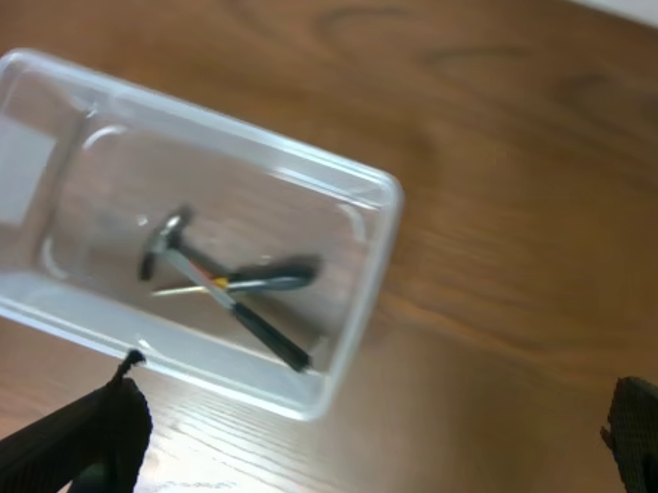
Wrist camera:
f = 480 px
Looking at this photo, what's the depth of the surface at 103,103?
47.0 centimetres

What's the distance from my viewpoint to the surface at 386,211?
35.4 centimetres

What's the depth of the surface at 636,409 in this frame?
8.2 centimetres

Tell me the distance from the camera to the surface at 456,334.
42.9 centimetres

Depth estimate for the surface at 389,299, please.
43.7 centimetres

Let me know whether the surface at 582,275 is farther from the camera than 80 centimetres. Answer yes or no.
No

